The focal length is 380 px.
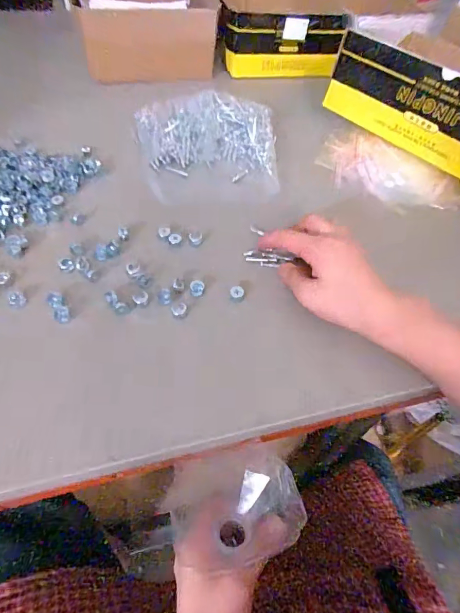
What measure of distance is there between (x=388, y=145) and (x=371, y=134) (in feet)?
0.119

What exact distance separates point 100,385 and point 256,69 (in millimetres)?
615

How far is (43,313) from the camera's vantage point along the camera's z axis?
13.65 inches

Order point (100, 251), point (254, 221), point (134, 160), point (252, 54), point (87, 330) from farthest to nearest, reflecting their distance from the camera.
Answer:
point (252, 54), point (134, 160), point (254, 221), point (100, 251), point (87, 330)

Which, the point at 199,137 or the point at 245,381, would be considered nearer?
the point at 245,381

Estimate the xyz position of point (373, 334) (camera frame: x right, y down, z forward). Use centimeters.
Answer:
(12.5, 2.4, 33.0)

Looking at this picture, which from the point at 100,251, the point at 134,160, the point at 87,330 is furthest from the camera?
the point at 134,160

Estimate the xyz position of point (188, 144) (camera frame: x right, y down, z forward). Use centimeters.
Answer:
(-5.7, -22.4, 52.4)

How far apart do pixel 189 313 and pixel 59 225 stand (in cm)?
19.0

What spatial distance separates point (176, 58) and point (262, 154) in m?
0.297

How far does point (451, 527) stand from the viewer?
90.2 centimetres

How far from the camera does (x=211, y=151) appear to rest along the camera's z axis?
1.738 ft

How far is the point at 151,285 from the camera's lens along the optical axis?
37.7 centimetres

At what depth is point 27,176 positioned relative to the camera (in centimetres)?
44.8

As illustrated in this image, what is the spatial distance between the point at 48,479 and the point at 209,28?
27.54 inches

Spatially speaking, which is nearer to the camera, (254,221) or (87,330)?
(87,330)

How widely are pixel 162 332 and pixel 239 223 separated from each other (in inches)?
6.66

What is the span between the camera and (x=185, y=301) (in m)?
0.371

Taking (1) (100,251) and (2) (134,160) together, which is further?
(2) (134,160)

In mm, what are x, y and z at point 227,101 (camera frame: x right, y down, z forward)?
(-3, -292, 540)

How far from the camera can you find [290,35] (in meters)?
0.642

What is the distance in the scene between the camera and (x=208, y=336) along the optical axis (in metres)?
0.360

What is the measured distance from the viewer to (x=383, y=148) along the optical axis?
530 mm
